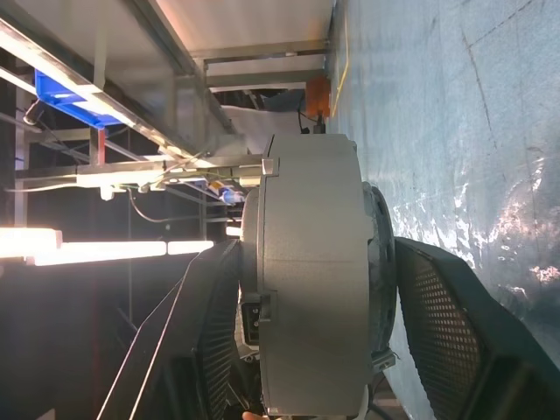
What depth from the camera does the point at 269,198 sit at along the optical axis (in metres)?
0.096

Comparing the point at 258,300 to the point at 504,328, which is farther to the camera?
the point at 258,300

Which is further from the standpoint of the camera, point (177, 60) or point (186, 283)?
point (177, 60)

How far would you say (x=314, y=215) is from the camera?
0.298ft

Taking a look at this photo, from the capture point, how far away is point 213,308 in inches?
2.78

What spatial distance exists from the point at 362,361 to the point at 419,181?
19.7 centimetres

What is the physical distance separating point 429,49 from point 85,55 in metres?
0.493

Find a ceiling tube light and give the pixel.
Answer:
(104, 247)

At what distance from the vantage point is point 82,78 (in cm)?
50.1

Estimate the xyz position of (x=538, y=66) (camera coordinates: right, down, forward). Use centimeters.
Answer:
(8.8, -4.9, 11.5)

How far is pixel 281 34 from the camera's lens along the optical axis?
2.983ft

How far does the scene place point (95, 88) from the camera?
535mm

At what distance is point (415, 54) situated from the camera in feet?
0.839

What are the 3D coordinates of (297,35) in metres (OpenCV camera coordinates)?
(0.055, -0.473, 0.913)

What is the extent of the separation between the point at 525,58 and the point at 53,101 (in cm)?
68.1

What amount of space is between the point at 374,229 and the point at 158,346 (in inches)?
2.47

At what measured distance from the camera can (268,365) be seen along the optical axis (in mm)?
89
